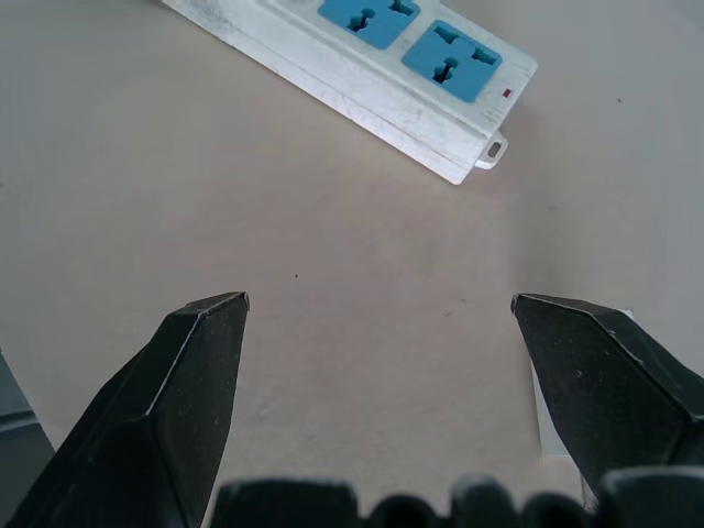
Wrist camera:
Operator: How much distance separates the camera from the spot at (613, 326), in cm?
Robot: 7.1 centimeters
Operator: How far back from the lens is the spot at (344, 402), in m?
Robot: 0.165 meters
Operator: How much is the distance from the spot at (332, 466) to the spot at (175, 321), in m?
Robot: 0.107 meters
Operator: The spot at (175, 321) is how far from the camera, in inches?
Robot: 2.9 inches
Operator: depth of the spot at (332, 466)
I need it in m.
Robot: 0.156 meters
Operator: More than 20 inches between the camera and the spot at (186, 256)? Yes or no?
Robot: no
